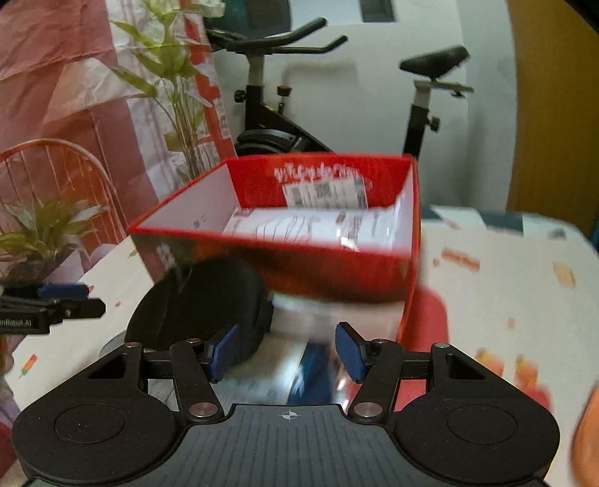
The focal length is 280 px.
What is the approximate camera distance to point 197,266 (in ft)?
0.84

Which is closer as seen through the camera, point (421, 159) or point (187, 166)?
point (187, 166)

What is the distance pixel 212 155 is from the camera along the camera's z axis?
32.74 inches

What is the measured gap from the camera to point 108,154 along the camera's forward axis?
49.4cm

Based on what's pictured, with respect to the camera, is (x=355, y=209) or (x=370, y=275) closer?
(x=370, y=275)

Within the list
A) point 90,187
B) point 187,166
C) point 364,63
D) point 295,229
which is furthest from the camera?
point 364,63

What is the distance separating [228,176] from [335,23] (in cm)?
100.2

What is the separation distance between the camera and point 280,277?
0.767 ft

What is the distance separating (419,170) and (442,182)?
0.13 meters

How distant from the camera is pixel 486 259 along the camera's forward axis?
0.34 metres

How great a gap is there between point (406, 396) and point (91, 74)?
30.02 inches

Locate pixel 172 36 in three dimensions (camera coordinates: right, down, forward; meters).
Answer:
(-0.334, -0.646, 0.552)

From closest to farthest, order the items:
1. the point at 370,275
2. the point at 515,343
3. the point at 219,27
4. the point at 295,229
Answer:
the point at 370,275, the point at 515,343, the point at 295,229, the point at 219,27

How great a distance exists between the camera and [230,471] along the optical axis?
0.04 metres

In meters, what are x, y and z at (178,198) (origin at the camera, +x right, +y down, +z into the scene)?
(-0.155, -0.091, 0.366)

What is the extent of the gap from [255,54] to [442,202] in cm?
103.4

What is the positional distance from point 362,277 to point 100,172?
22.84 inches

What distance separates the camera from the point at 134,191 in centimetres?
58.8

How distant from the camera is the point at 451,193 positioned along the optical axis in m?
1.13

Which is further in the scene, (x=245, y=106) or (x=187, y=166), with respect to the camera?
(x=245, y=106)

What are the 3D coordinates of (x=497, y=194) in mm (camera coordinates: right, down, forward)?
(636, -208, 662)

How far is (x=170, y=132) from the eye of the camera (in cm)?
65.6

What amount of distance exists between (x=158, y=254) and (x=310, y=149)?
0.81 meters
